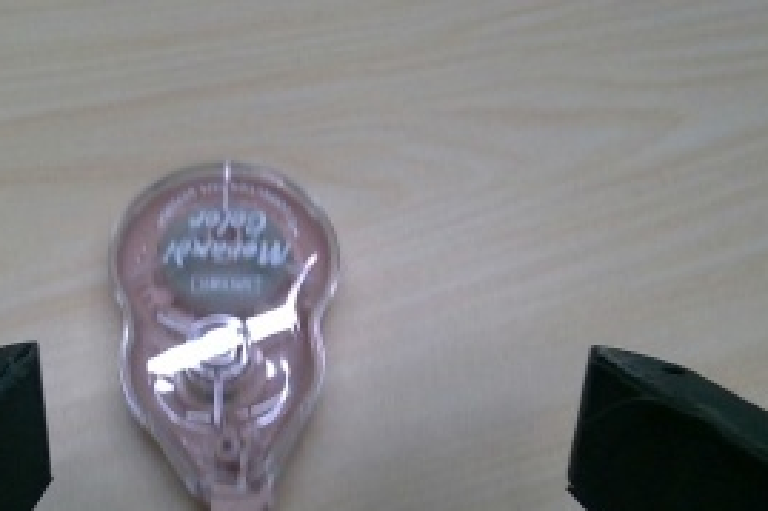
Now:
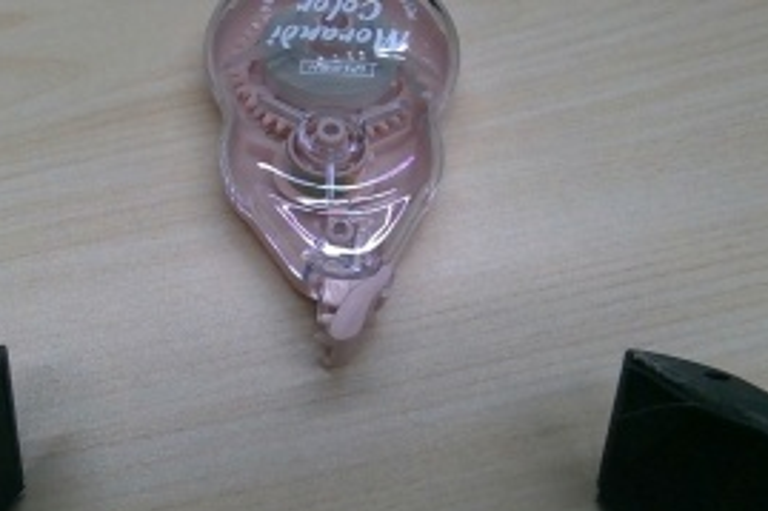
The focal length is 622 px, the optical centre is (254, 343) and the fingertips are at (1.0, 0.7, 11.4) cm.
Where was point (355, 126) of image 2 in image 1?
[244, 335]
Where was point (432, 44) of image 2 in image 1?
[313, 250]
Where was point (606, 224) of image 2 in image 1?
[476, 409]
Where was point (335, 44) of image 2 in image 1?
[224, 258]
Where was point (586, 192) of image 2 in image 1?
[458, 378]
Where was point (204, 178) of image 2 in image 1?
[110, 378]
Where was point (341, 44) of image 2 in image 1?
[229, 258]
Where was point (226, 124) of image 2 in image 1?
[127, 331]
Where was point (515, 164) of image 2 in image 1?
[394, 352]
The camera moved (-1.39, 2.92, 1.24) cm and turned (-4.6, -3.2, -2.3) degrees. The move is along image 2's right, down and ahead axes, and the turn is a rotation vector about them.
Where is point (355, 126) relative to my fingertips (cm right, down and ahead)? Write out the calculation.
Match in image 1: (244, 335)
Lens distortion: small
Without the rotation = (244, 335) rotated by (4.6, 3.2, 2.3) degrees = (280, 285)
Disparity in y = 285 - 126 = 159 px
Pixels from centre = 285 - 343 = -58 px
Depth = (focal length * move down - pixels from centre * move ahead) / disparity = (622 * 2.92 - (-58) * 1.24) / 159 = (1816.24 - (-71.92)) / 159 = 1888.16 / 159 = 11.9 cm
Right of the camera = (x - centre x) * depth / focal length = (355 - 254) * 11.9 / 622 = 1.9 cm
Down from the camera = (y - centre y) * depth / focal length = (126 - 343) * 11.9 / 622 = -4.2 cm
From the fingertips = (right, down, depth) - fingertips = (1.9, -4.2, 11.9) - (1.0, 0.7, 11.4) = (0.9, -4.9, 0.5) cm
If I closed now, would that point be between the fingertips? no
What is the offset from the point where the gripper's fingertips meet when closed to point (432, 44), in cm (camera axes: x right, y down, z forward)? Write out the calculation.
Match in image 1: (313, 250)
Lens distortion: small
Without the rotation = (313, 250) rotated by (4.6, 3.2, 2.3) degrees = (354, 201)
Disparity in y = 201 - 44 = 157 px
Pixels from centre = 201 - 343 = -142 px
Depth = (focal length * move down - pixels from centre * move ahead) / disparity = (622 * 2.92 - (-142) * 1.24) / 157 = (1816.24 - (-176.08)) / 157 = 1992.32 / 157 = 12.7 cm
Right of the camera = (x - centre x) * depth / focal length = (432 - 254) * 12.7 / 622 = 3.6 cm
Down from the camera = (y - centre y) * depth / focal length = (44 - 343) * 12.7 / 622 = -6.1 cm
From the fingertips = (right, down, depth) - fingertips = (3.6, -6.1, 12.7) - (1.0, 0.7, 11.4) = (2.6, -6.8, 1.3) cm
If I closed now, would that point be between the fingertips? no
